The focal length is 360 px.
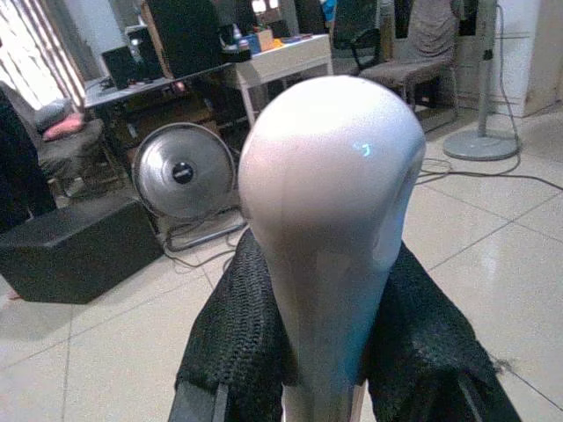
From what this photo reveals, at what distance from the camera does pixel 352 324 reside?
0.06m

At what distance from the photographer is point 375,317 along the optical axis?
0.231ft

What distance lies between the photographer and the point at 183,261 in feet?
4.66

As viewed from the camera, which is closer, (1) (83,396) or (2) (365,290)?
(2) (365,290)

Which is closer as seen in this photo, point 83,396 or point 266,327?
point 266,327

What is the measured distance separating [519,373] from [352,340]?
3.278ft

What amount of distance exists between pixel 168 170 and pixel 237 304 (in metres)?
1.43

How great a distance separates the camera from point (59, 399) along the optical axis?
3.270 ft

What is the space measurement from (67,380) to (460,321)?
1275mm

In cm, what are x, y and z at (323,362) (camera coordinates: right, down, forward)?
(0.7, 2.8, 6.6)

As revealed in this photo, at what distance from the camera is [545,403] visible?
0.78 m

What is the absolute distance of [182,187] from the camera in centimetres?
142.2

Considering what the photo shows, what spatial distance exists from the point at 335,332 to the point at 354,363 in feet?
0.04

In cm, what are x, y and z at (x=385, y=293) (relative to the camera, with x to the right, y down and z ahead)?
(1.9, 1.5, 6.9)

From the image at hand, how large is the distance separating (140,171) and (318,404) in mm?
1468

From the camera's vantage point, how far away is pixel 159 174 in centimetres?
141.1

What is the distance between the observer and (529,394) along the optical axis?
79.6 cm

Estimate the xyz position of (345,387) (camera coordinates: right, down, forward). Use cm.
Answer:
(1.3, 3.7, 7.5)

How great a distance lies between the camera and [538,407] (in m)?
0.78
